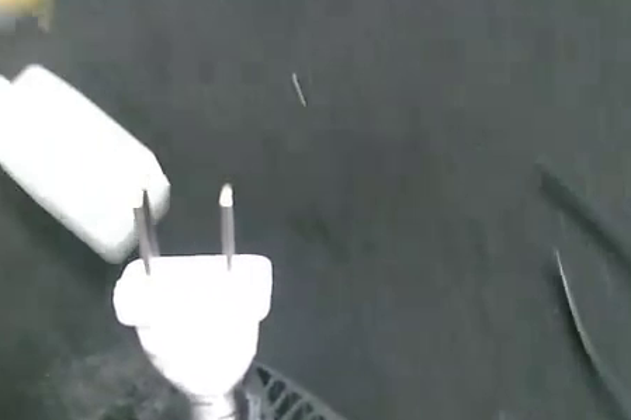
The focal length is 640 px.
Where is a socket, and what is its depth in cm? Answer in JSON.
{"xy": [73, 155], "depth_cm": 19.2}
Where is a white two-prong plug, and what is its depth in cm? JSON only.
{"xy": [193, 309], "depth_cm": 10.6}
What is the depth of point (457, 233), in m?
0.24
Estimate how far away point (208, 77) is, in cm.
22.6
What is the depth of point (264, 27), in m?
0.23
